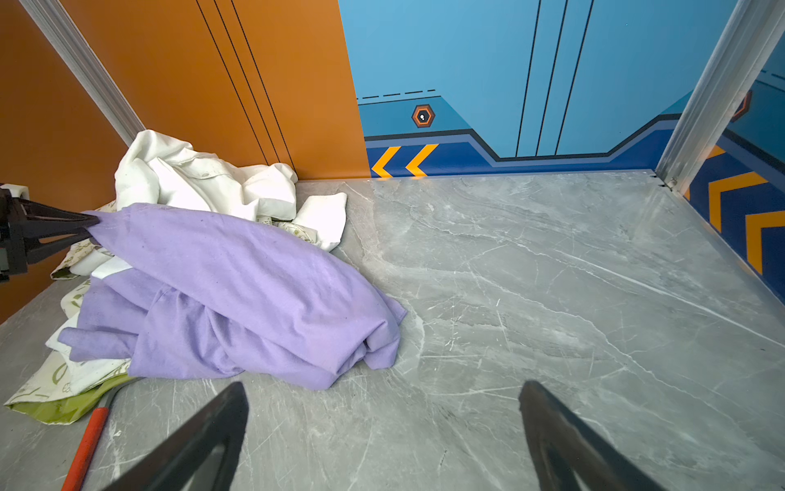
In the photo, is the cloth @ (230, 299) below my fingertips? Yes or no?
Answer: no
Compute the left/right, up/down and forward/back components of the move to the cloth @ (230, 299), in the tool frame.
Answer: left: 18.7cm, down: 13.0cm, forward: 21.4cm
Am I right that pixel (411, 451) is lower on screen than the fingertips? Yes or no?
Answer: yes
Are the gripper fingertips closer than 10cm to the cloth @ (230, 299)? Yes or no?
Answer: no
